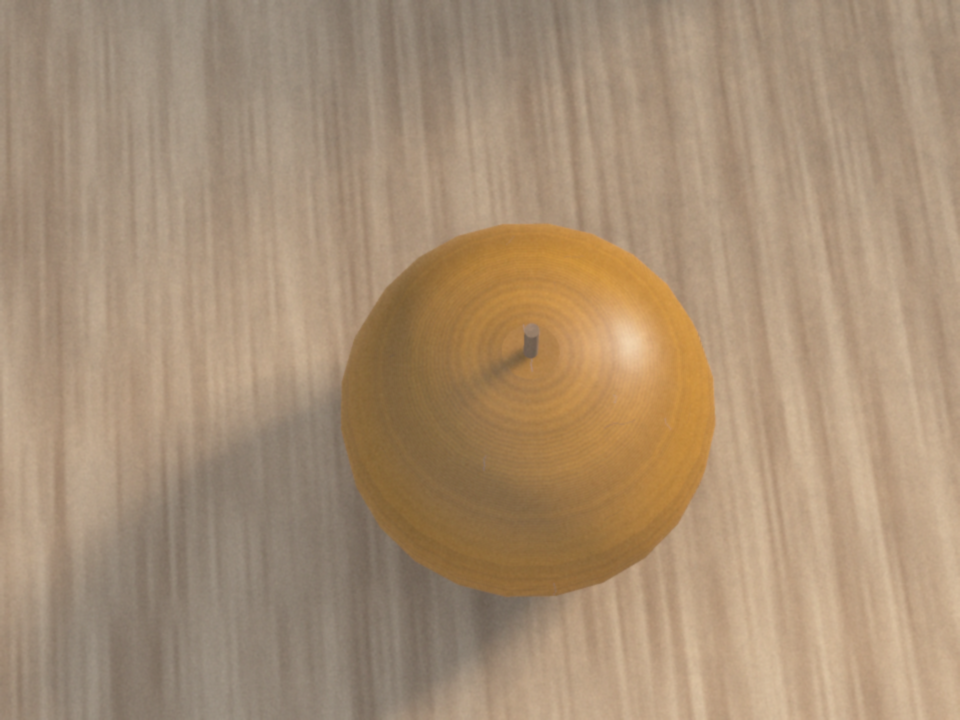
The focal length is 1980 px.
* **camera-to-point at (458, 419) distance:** 337mm
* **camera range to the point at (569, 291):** 343mm
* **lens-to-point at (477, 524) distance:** 340mm
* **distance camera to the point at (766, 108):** 424mm
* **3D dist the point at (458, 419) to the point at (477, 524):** 19mm
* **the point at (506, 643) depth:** 385mm
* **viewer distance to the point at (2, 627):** 386mm
